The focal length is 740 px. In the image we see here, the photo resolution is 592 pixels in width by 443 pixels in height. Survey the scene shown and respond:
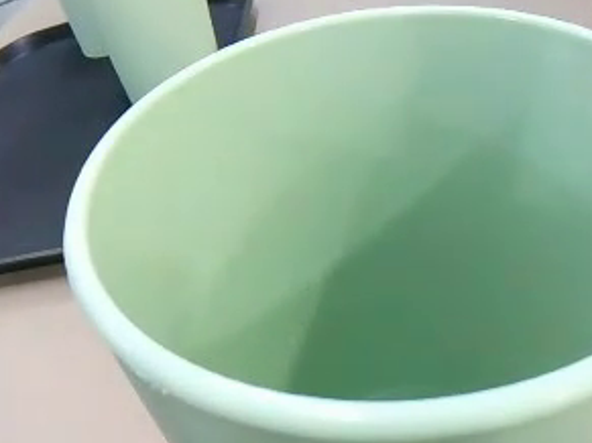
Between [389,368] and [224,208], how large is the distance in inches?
2.15

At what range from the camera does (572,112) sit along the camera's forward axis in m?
0.102

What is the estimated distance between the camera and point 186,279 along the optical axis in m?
0.108

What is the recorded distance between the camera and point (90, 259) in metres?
0.079

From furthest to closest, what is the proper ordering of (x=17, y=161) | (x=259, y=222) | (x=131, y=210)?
(x=17, y=161)
(x=259, y=222)
(x=131, y=210)

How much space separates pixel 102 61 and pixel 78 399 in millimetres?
343

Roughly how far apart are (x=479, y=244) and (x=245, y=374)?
47 mm

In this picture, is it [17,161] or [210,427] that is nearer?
[210,427]

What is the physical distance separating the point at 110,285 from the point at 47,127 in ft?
1.479

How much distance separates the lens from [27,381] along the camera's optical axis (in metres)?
0.312

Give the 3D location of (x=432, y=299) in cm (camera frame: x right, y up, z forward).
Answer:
(2.5, -1.5, 13.6)

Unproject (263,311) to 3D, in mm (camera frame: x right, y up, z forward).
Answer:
(-6, -15, 126)

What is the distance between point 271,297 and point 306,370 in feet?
0.068

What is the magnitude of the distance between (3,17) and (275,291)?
428.5 cm

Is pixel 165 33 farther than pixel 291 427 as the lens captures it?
Yes

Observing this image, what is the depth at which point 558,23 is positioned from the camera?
0.098 metres

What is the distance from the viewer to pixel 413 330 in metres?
0.140

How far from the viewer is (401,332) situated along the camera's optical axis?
0.463 ft

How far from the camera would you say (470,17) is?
0.346 ft

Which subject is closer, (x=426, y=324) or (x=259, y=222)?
(x=259, y=222)

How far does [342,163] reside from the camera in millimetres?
120

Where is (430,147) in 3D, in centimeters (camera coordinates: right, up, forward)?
(2.2, 1.2, 11.9)

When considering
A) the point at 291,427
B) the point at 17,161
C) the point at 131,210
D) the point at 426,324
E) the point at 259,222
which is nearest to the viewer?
the point at 291,427
